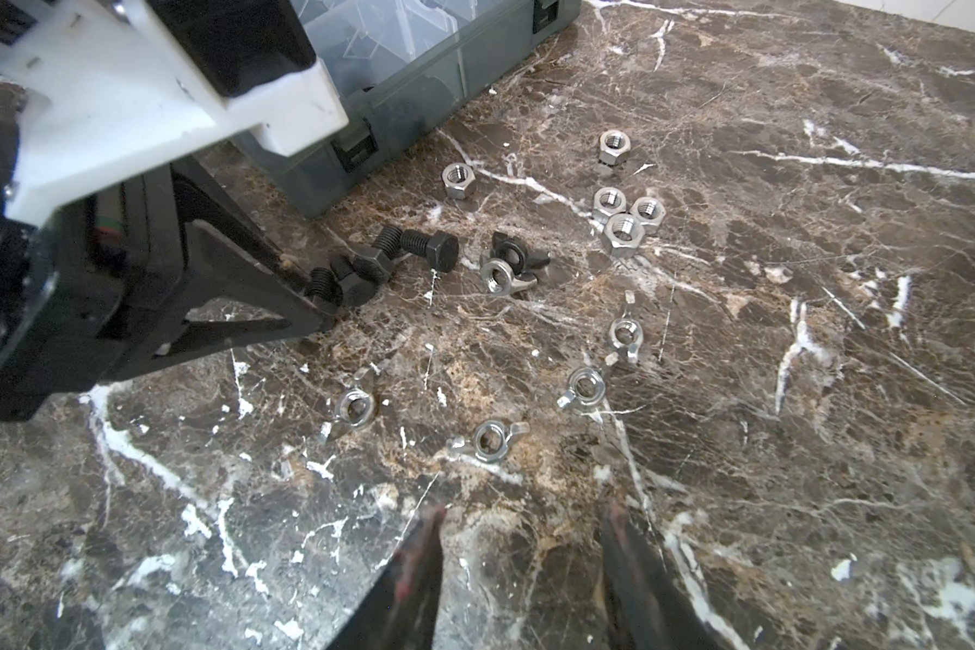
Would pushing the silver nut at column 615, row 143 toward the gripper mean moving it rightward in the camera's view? no
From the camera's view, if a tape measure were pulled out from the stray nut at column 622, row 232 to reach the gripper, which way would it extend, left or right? left
